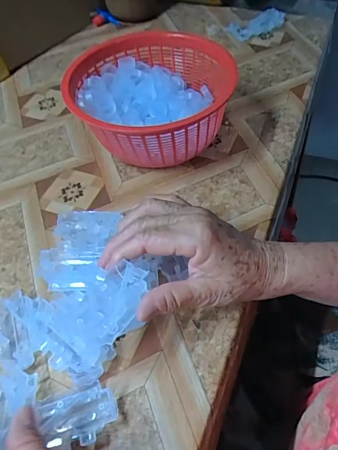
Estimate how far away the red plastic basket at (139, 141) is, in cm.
44.3
